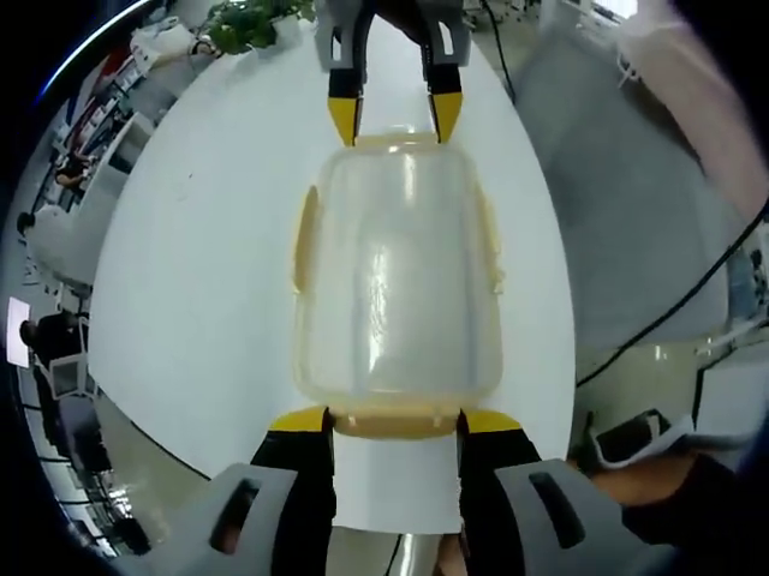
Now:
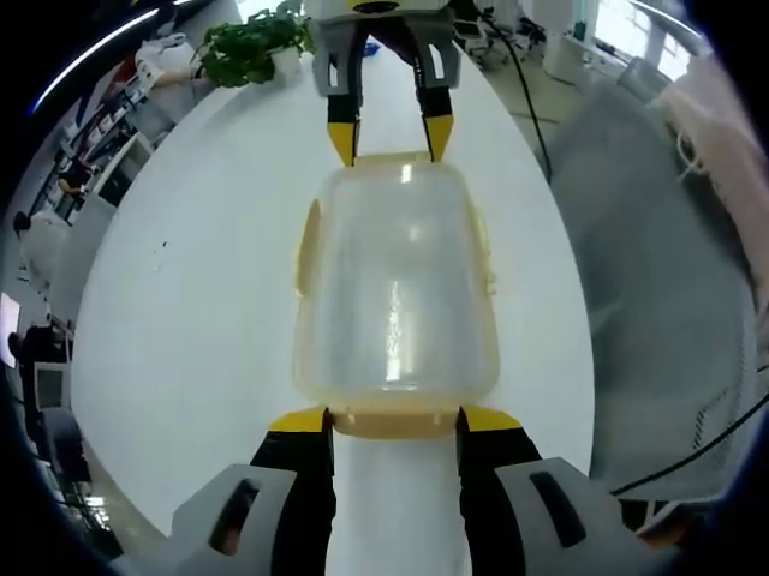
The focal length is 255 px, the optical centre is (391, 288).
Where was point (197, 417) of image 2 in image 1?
[221, 291]
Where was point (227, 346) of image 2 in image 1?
[254, 224]
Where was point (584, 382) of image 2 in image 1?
[550, 231]
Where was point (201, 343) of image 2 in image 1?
[229, 231]
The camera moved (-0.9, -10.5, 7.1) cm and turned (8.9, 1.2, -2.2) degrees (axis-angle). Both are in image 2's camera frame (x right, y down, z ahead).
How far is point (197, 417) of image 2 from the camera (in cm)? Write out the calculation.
Same point in image 1: (221, 291)
Lens distortion: too large to triangulate
Depth by eye ≈ 19.3 cm
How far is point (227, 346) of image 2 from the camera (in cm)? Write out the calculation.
Same point in image 1: (254, 224)
Lens distortion: too large to triangulate
Depth by eye ≈ 22.2 cm
